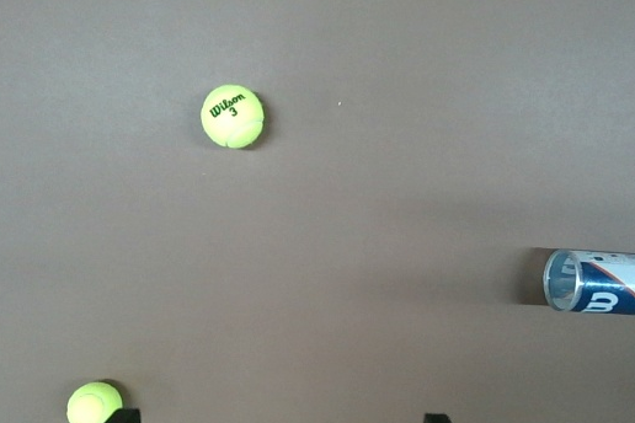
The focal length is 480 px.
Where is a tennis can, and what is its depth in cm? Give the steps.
Location: (623, 284)
Edge pixels: (621, 314), (625, 253)
Size in the image = √((625 - 621)² + (314 - 253)²) = 61 px
Real size ≈ 7.0 cm
Depth = focal length · real size / size in the image = 480 · 7.0 / 61 = 55.1 cm
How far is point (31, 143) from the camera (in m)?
0.583
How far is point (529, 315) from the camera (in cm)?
62.1
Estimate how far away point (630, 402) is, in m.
0.647
